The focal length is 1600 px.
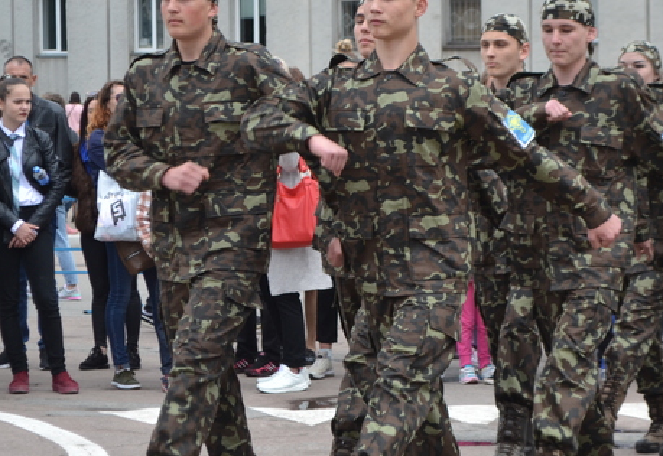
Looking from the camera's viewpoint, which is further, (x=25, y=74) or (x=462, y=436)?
(x=25, y=74)

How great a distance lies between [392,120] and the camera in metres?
5.62

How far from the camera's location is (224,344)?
18.9 feet

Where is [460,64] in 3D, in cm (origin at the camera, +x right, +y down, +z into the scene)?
(47, -60, 585)

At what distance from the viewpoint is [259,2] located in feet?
117

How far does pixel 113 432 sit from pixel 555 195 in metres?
3.84

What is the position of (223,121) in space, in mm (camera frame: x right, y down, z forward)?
(-399, -392, 5934)

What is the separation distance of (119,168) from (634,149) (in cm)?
231

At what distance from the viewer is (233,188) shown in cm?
590

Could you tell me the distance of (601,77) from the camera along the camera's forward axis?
22.3 feet

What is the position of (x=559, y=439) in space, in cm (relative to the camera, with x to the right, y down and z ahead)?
(87, 81, 609)

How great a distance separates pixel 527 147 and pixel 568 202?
0.88ft

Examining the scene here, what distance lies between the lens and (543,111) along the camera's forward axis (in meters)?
6.68

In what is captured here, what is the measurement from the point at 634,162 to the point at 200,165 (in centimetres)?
212

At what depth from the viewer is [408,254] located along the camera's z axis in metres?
5.64

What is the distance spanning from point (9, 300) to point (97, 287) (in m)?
1.04

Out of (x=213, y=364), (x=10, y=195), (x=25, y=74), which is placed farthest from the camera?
(x=25, y=74)

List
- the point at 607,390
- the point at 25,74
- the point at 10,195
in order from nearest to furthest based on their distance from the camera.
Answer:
1. the point at 607,390
2. the point at 10,195
3. the point at 25,74

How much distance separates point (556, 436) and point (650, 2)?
87.7ft

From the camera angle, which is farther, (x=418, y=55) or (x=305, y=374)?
(x=305, y=374)

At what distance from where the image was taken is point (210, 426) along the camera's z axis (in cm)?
573

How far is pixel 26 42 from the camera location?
124ft

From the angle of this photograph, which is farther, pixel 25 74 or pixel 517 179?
pixel 25 74
